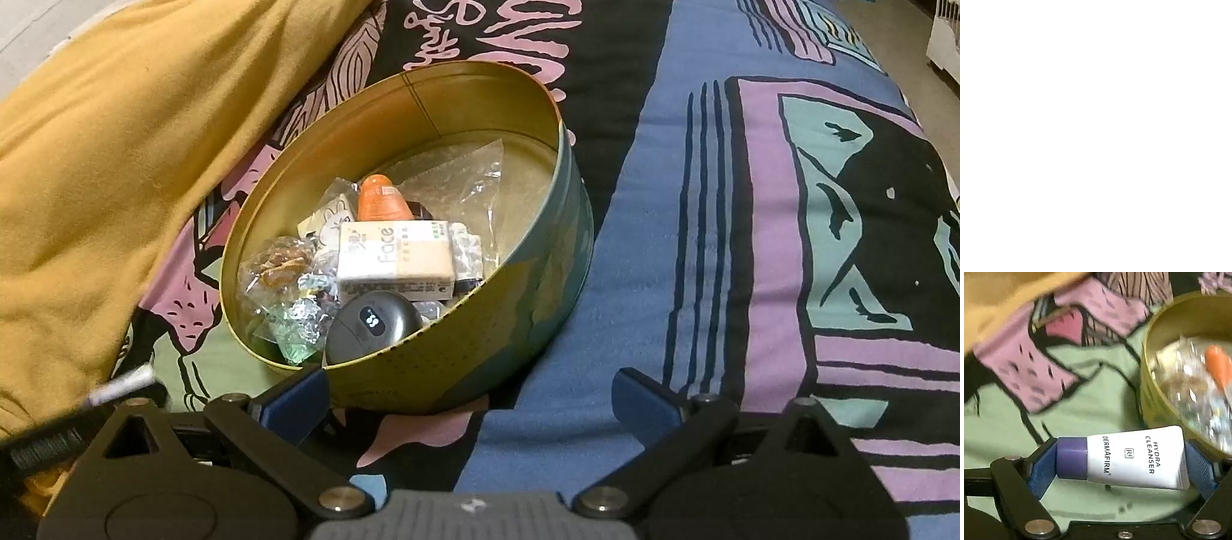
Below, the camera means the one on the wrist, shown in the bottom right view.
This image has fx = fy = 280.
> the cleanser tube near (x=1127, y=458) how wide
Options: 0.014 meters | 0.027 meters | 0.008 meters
0.027 meters
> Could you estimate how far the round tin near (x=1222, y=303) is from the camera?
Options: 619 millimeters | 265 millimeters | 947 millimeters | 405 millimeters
405 millimeters
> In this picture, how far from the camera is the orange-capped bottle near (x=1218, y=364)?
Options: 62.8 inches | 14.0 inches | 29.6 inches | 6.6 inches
14.0 inches
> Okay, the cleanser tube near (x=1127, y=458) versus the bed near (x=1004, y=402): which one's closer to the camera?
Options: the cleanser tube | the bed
the cleanser tube
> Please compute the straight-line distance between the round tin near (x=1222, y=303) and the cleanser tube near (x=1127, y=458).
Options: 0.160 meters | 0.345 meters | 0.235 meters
0.345 meters
